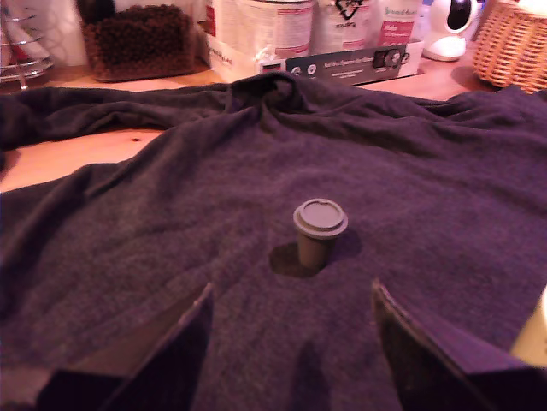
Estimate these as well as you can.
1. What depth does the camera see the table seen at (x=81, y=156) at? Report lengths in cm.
36.6
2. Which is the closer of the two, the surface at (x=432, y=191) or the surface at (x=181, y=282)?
surface at (x=181, y=282)
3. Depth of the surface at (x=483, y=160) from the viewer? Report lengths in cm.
38.5
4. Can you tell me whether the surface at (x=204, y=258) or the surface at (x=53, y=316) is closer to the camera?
surface at (x=53, y=316)
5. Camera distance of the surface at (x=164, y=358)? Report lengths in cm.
9.0
